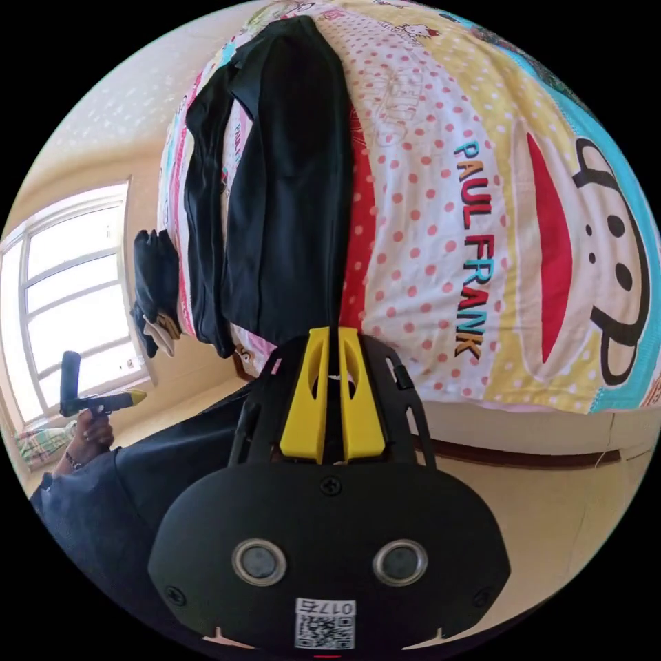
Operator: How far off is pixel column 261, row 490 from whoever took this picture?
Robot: Approx. 4.1 centimetres.
